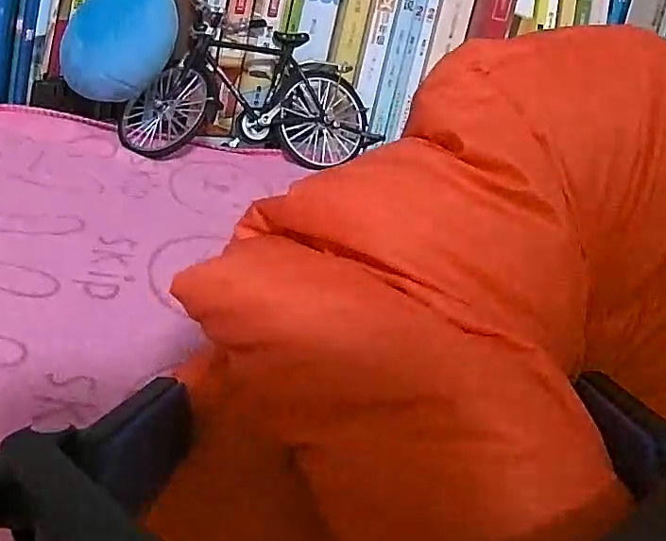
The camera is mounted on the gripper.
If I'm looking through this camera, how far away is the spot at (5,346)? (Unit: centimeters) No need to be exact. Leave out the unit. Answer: 22
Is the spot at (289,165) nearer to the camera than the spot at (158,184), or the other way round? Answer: spot at (158,184)
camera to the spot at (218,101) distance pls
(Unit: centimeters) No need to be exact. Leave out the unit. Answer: 40
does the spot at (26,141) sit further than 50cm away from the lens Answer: no
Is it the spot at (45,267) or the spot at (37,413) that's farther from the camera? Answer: spot at (45,267)
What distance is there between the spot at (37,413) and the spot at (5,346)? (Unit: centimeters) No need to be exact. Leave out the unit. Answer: 4
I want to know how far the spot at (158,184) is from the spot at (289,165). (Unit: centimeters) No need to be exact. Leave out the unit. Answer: 10
